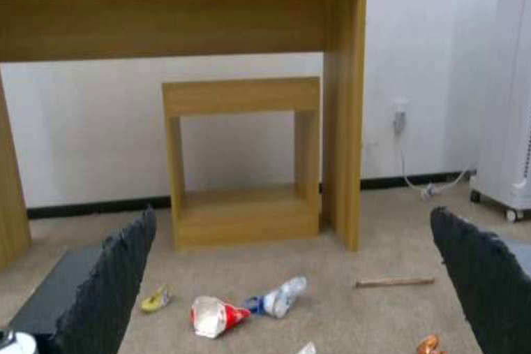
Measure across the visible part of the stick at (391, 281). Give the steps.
Real size ~ 25.5 cm
Edges: (355, 284), (434, 279)
Size in pixels = sqrt((434 - 355)**2 + (284 - 279)**2) = 79 px
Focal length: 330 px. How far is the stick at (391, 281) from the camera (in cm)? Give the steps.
Depth = focal length * real size / size in pixels = 330 * 25.5 / 79 = 106.5 cm
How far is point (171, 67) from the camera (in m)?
1.637
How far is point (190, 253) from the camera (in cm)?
128.9
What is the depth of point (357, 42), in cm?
110.1
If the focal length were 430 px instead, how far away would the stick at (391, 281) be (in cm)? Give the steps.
Depth = focal length * real size / size in pixels = 430 * 25.5 / 79 = 138.8 cm
